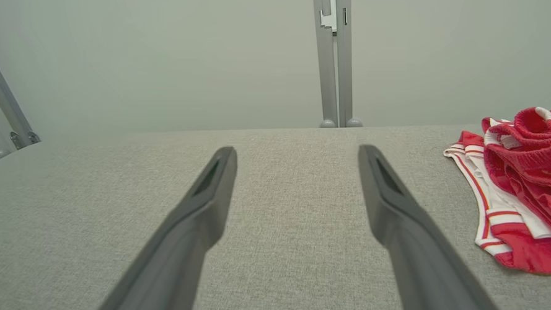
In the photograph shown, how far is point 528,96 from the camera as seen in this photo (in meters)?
0.633

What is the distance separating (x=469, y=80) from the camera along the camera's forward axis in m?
0.644

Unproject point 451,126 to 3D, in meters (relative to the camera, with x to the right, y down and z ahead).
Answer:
(0.258, -0.042, 0.434)

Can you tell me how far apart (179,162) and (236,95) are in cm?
40.5

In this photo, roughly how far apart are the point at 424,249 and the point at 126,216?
0.338 m

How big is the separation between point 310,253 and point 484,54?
613 mm

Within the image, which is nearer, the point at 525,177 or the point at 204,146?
the point at 525,177

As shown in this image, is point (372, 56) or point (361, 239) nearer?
point (361, 239)

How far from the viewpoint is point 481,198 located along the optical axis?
0.280 meters

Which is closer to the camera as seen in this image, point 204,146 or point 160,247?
point 160,247

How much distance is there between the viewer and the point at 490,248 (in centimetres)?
23.4

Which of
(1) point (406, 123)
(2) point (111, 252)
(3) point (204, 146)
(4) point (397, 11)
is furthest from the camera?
(1) point (406, 123)

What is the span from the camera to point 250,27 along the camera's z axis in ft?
2.266

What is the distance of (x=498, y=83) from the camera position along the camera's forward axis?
0.634 m

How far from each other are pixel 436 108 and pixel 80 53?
0.935 metres

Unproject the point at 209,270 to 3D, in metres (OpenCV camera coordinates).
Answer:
(-0.055, 0.097, 0.267)

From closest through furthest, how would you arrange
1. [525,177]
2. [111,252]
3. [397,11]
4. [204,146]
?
[525,177], [111,252], [204,146], [397,11]

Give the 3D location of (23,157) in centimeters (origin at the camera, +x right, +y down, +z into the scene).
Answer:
(-44.8, 0.5, 54.9)

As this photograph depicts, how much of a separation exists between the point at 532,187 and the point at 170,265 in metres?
0.294

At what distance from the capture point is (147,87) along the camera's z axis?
2.760ft

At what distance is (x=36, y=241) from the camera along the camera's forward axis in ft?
1.092

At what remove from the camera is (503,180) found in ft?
0.948

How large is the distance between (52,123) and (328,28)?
0.921 metres
